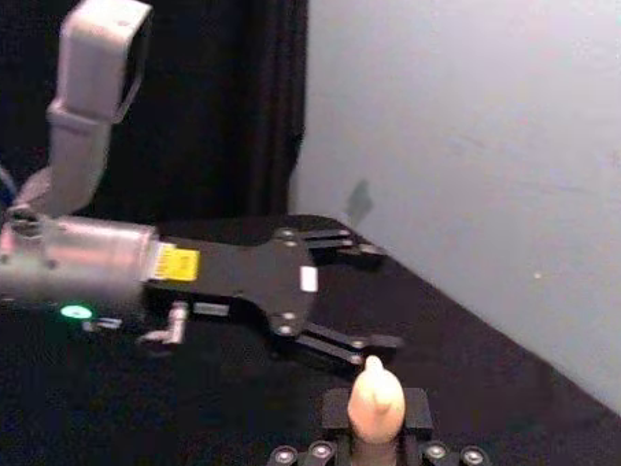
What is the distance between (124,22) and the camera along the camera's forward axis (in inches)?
8.54

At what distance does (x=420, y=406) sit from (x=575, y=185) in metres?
0.40

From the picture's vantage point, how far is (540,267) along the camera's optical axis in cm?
51.3

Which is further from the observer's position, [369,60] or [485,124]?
[369,60]

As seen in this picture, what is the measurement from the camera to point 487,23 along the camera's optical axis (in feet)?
1.79

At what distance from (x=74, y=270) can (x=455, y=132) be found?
44.5 cm

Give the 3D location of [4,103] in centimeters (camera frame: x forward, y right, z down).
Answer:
(77.2, -42.0, -17.9)

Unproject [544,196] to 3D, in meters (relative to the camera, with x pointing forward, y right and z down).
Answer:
(0.501, 0.224, -0.035)

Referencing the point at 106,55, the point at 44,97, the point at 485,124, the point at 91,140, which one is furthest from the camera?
the point at 44,97

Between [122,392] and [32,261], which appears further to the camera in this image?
[122,392]

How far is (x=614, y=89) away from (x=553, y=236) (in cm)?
14.2

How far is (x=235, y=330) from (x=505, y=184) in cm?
31.0

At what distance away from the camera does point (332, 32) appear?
821 mm

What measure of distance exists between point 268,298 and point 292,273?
25 mm

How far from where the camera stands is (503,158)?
0.54 m

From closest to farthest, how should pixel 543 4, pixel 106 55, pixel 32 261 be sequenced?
1. pixel 106 55
2. pixel 32 261
3. pixel 543 4

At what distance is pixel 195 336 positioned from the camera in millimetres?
507

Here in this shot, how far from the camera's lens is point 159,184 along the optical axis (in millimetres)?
897

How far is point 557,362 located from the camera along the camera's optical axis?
50.2 centimetres

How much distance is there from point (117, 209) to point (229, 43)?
31.9cm

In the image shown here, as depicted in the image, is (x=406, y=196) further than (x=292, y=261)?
Yes

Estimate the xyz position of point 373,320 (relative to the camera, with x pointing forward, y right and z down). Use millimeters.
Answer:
(566, 67, 92)

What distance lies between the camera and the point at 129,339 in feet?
1.61
